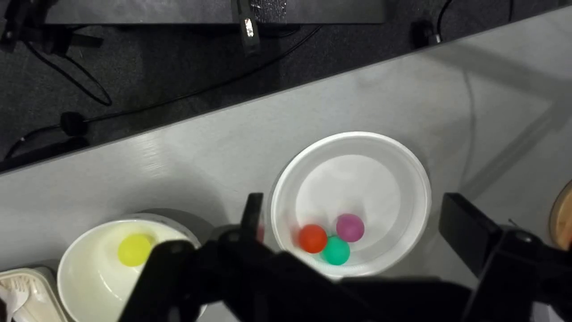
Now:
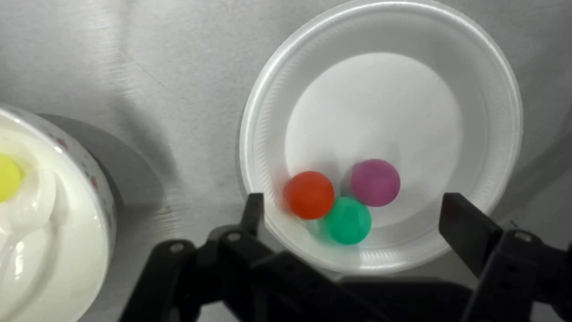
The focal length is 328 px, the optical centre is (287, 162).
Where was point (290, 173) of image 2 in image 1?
[300, 226]
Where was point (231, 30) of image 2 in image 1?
[261, 151]
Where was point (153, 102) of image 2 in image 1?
[219, 193]
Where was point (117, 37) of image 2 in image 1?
[198, 162]
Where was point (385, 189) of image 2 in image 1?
[356, 230]
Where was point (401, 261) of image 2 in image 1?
[371, 270]
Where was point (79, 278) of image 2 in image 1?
hidden
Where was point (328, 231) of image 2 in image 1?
[325, 258]
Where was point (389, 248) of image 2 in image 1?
[362, 263]
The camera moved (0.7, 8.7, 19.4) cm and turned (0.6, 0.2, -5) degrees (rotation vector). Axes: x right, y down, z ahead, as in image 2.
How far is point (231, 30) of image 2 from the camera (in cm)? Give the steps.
Same point in image 1: (261, 151)
Lens distortion: small
Without the rotation = (261, 151) rotated by (-0.6, -0.2, 5) degrees = (261, 152)
Disparity in y = 152 − 30 = 122 px
Pixels from centre = 152 − 162 = -10 px
Depth = (focal length × move down − pixels from centre × move ahead) ÷ disparity = (328 × 8.7 − (-10) × 19.4) ÷ 122 = (2853.6 − (-194)) ÷ 122 = 3047.6 ÷ 122 = 25.0 cm
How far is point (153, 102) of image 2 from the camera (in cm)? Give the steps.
Same point in image 1: (219, 193)
Lens distortion: small
Without the rotation = (219, 193) rotated by (-0.6, -0.2, 5) degrees = (215, 190)
Disparity in y = 190 − 102 = 88 px
Pixels from centre = 190 − 162 = 28 px
Depth = (focal length × move down − pixels from centre × move ahead) ÷ disparity = (328 × 8.7 − 28 × 19.4) ÷ 88 = (2853.6 − 543.2) ÷ 88 = 2310.4 ÷ 88 = 26.3 cm
